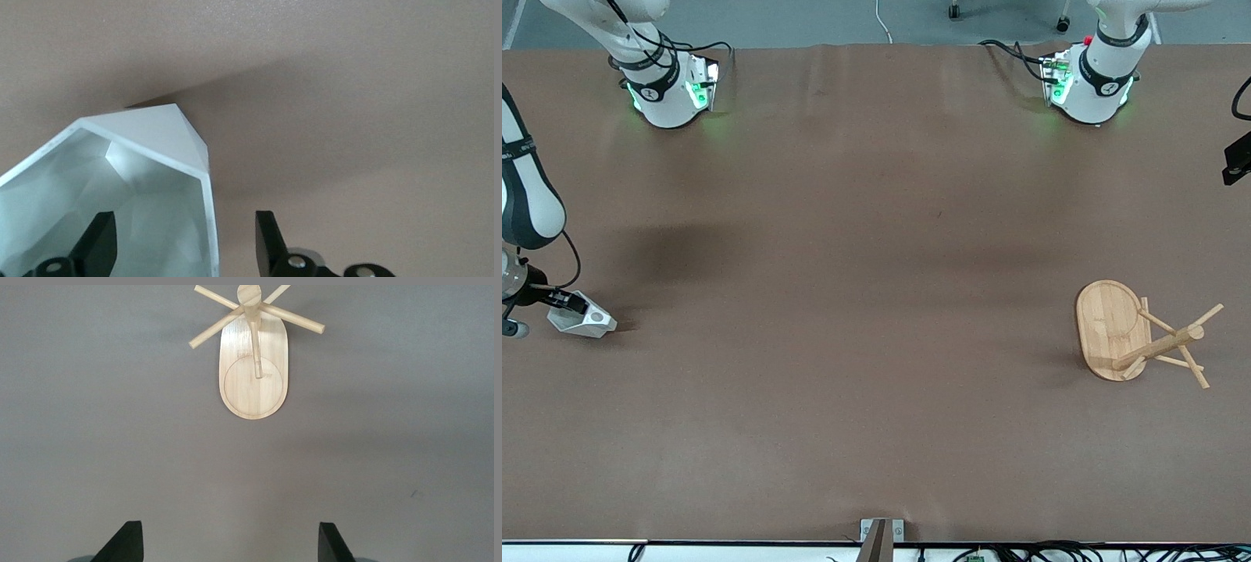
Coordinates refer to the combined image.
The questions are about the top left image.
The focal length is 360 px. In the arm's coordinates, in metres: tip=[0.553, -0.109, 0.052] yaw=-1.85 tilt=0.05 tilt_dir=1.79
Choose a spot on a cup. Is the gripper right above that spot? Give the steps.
Cup: at (153, 139)
Where the gripper would land: (189, 206)
Error right in the picture ≈ -0.010 m
Error up in the picture ≈ 0.044 m
Picture right, in the arm's axes = (cos(yaw), sin(yaw)) = (cos(-1.85), sin(-1.85)) = (-0.276, -0.961)
Picture up, in the arm's axes = (-sin(yaw), cos(yaw)) = (0.961, -0.276)
Move = error right × picture right + error up × picture up = -0.010 × (-0.276, -0.961) + 0.044 × (0.961, -0.276) = (0.045, -0.003) m
Goal = tip + move = (0.553, -0.109) + (0.045, -0.003) = (0.598, -0.112) m
Length of the move = √(0.045² + (-0.003)²) = 0.045 m
Lined up (within 0.02 m)? 0.045 ≥ 0.02, so no
